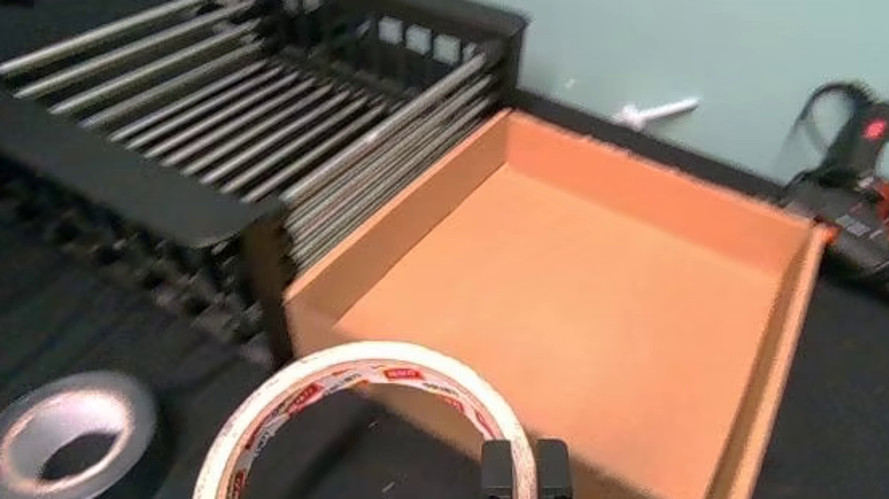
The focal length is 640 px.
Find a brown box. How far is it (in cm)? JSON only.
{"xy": [620, 293], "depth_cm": 34.6}
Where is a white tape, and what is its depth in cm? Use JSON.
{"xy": [348, 366], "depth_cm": 19.4}
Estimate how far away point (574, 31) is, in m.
0.476
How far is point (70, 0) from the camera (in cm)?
58.2
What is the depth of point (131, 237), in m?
0.317
